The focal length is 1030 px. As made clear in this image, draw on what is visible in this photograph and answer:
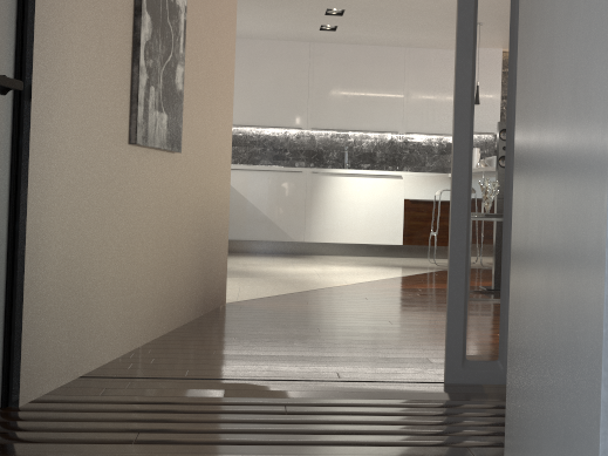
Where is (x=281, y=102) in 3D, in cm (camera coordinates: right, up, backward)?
(-26, 148, -1216)

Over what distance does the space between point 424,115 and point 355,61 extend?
104cm

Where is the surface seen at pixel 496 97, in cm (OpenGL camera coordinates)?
(72, 48, -378)

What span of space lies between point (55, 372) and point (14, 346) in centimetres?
33

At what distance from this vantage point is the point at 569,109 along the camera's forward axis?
0.91 meters

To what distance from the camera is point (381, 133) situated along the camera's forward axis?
40.4ft

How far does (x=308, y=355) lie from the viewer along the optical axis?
14.4 ft

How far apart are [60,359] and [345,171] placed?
8.47m

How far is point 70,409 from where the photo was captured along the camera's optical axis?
3.20 meters

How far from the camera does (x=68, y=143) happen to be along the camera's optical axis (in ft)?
11.6

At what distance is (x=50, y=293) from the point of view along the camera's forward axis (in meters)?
3.44

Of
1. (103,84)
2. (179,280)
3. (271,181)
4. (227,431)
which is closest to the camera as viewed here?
(227,431)

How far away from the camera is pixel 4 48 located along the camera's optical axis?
3090 millimetres

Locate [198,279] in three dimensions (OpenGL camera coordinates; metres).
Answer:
(-0.56, -0.27, -5.59)

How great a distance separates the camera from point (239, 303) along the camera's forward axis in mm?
6429

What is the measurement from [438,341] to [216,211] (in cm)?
168

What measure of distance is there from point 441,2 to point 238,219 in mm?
3746

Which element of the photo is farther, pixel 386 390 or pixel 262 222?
pixel 262 222

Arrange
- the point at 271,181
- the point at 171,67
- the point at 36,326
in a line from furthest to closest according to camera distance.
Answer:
the point at 271,181
the point at 171,67
the point at 36,326

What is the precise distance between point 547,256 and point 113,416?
227 cm

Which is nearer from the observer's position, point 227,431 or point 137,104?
point 227,431

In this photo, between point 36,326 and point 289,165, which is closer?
point 36,326

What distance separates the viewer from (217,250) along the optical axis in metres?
6.05
